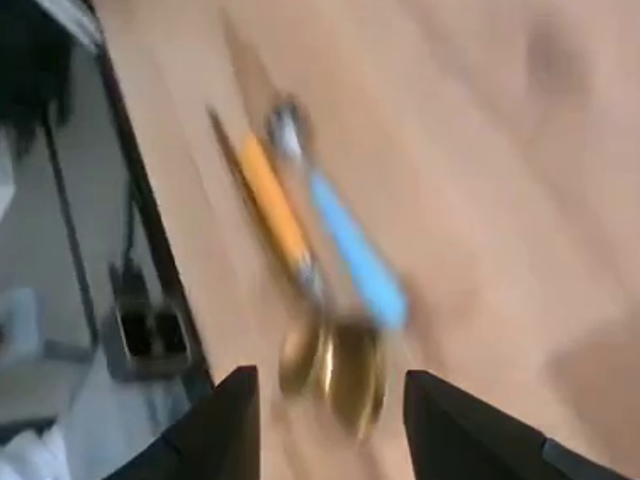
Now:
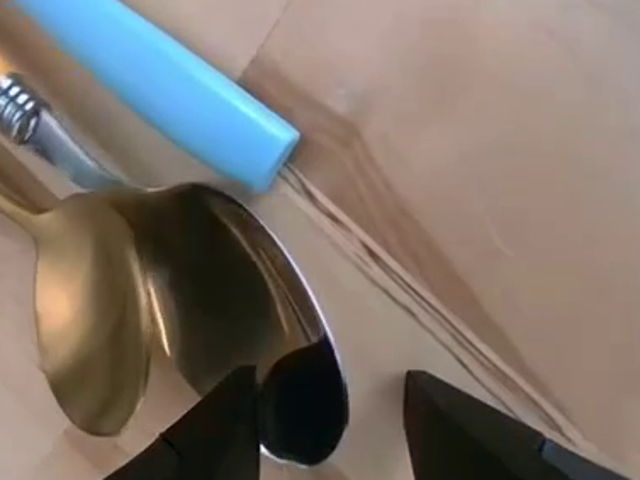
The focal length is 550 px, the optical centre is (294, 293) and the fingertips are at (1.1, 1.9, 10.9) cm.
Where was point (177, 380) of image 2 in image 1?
[324, 404]
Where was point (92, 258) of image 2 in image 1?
[308, 330]
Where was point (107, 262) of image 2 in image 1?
[313, 334]
